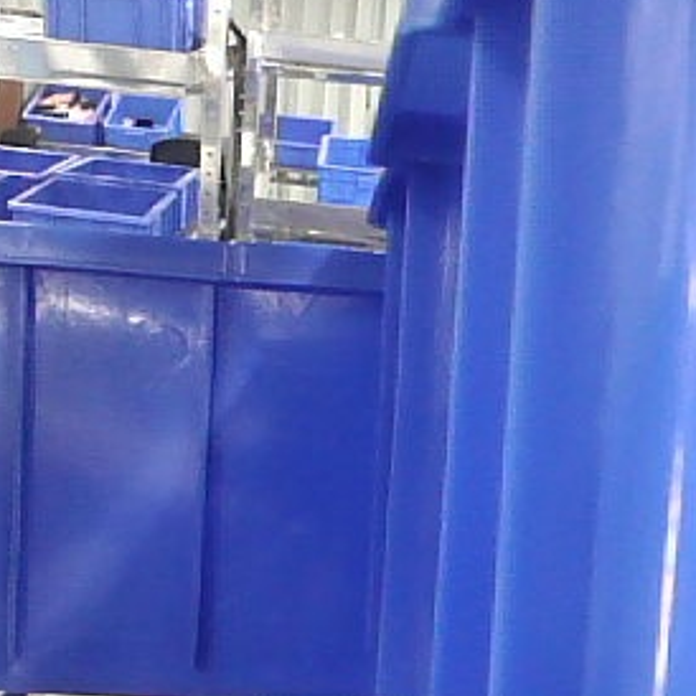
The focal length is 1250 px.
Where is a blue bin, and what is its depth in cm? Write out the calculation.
Pixel: (166, 407)
Edges: (131, 691), (152, 242)
Apparent size = √((152 - 131)² + (691 - 242)²) = 449 px
Real size ≈ 18.3 cm
Depth = focal length · real size / apparent size = 1250 · 18.3 / 449 = 50.9 cm
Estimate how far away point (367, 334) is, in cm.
50.7
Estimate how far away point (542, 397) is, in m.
0.160
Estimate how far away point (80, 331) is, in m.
0.505
